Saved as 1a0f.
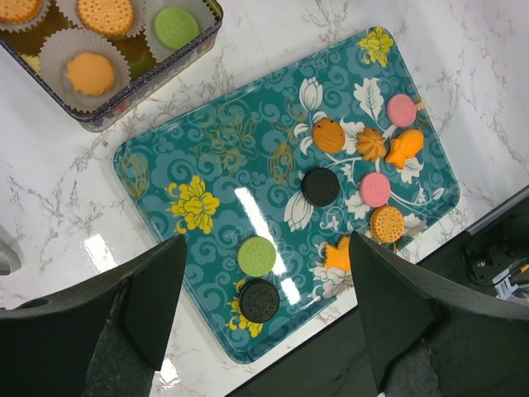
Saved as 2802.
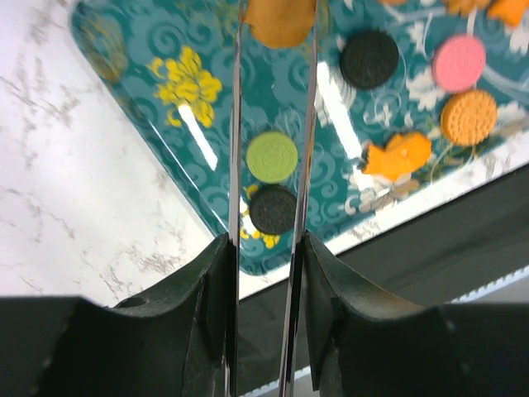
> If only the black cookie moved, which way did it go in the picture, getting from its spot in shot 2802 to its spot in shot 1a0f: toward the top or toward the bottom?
toward the bottom
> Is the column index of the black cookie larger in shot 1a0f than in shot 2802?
no
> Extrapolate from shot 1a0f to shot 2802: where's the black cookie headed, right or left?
right
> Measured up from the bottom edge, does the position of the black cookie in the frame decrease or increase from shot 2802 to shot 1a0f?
decrease
